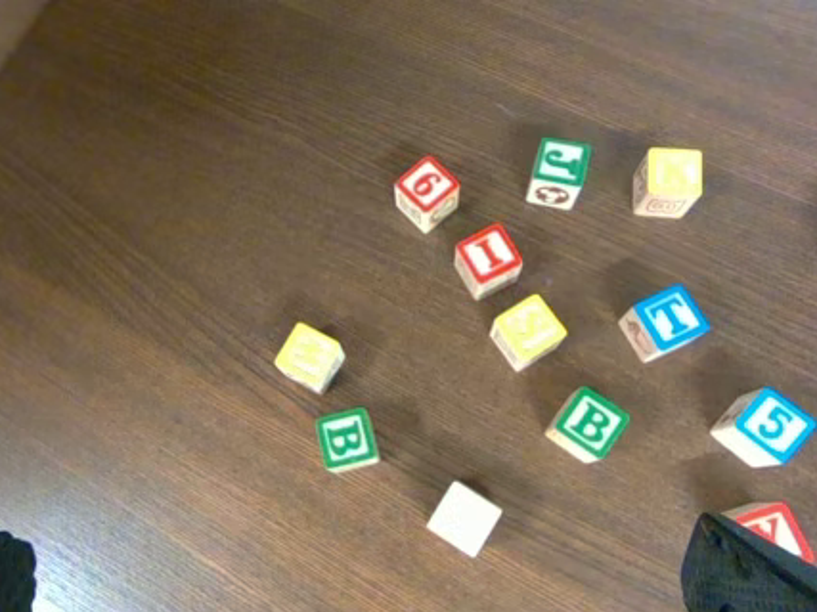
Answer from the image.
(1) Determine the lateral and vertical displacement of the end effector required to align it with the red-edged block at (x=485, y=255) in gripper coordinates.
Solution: Right: 8.8 centimetres and down: 4.4 centimetres
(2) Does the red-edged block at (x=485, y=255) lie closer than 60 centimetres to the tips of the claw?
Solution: Yes
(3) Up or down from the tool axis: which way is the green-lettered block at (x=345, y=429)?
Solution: Down
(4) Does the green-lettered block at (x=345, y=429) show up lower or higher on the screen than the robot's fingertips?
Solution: Higher
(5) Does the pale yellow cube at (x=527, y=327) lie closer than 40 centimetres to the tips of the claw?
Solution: Yes
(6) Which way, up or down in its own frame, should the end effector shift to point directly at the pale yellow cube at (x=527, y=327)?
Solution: Down
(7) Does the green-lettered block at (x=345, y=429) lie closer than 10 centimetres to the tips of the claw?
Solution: No
